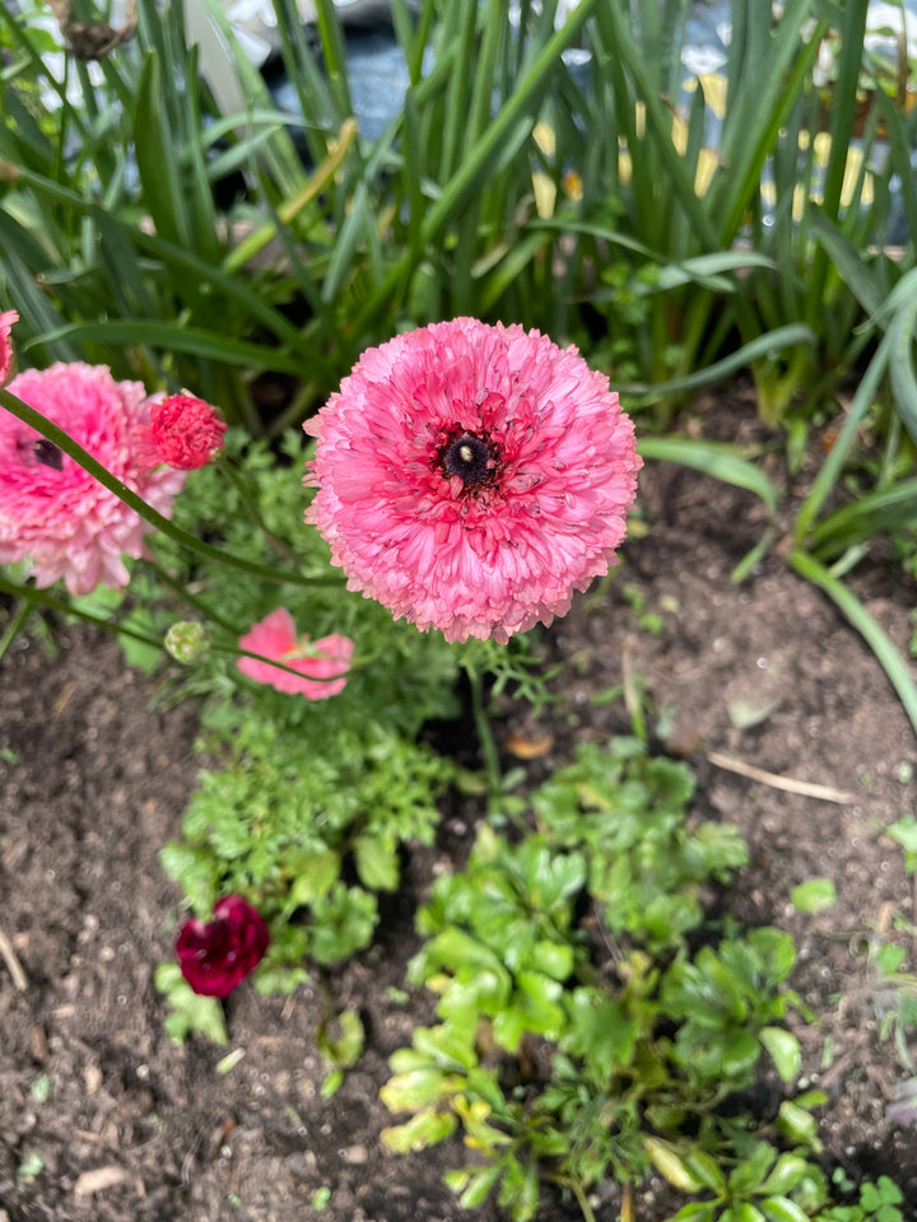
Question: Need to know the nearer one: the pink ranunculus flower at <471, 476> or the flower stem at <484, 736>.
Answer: pink ranunculus flower

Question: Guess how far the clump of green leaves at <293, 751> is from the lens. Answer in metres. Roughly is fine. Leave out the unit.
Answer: 0.43

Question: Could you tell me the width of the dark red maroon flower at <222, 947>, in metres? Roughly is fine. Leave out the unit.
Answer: 0.04

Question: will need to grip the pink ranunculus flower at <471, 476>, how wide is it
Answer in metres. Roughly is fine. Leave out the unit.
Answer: 0.09

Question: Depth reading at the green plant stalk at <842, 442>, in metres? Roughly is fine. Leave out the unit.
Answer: 0.44

